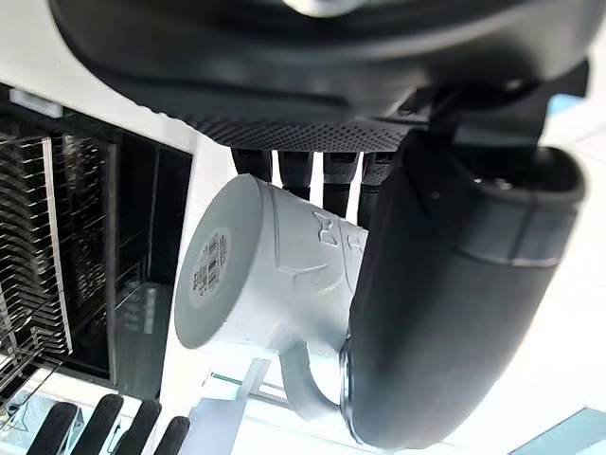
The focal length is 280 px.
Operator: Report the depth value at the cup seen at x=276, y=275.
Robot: The camera is 8.6 cm from the cup seen at x=276, y=275.
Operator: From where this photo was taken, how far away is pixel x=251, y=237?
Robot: 8.9 cm or so.
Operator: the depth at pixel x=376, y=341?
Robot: The depth is 6.1 cm.
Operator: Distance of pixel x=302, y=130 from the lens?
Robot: Around 7.8 cm.
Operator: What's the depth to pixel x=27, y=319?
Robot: Its depth is about 53.3 cm.
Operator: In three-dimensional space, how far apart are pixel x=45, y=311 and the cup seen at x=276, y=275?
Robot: The distance is about 67.3 cm.
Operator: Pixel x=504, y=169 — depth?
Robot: The depth is 4.3 cm.
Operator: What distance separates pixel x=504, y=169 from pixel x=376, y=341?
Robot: Roughly 4.0 cm.
